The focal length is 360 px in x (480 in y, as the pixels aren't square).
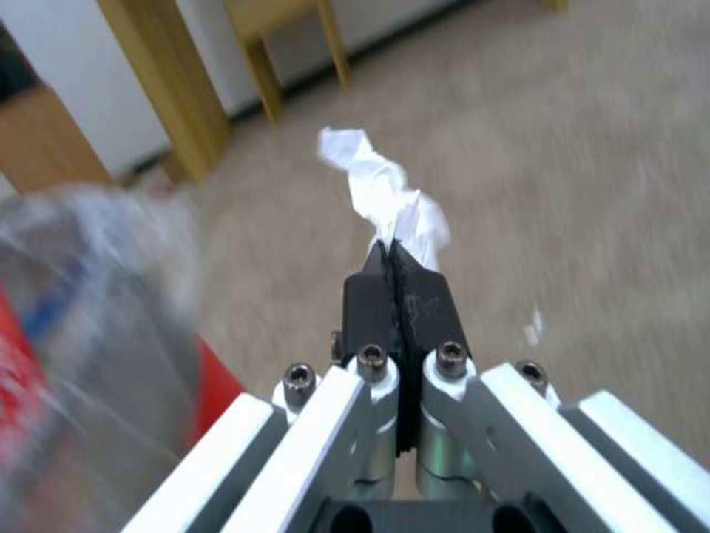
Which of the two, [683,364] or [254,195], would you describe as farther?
[254,195]

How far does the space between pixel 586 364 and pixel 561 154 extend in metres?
0.395

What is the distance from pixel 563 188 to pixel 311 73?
1.304 meters

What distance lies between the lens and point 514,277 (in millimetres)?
555

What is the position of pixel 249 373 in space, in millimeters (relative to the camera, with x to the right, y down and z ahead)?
(-192, 145, 656)

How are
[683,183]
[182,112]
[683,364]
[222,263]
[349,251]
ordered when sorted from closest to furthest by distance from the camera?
1. [683,364]
2. [683,183]
3. [349,251]
4. [222,263]
5. [182,112]

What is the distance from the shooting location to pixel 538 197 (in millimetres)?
651

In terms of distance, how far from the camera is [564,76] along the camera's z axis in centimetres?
89.6

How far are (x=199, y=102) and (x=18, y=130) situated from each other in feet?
1.934

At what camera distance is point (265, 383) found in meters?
0.623

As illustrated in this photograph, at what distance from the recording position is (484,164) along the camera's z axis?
0.788m

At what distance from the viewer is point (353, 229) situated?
824 millimetres

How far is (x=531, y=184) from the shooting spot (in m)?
0.681

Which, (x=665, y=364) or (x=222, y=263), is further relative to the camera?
(x=222, y=263)

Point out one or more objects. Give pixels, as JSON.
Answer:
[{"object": "white tissue", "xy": [384, 193]}]

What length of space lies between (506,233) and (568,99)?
0.386 m

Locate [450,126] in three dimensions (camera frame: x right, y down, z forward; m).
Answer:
(0.253, -0.281, 0.969)

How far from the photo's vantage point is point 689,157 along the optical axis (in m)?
0.568
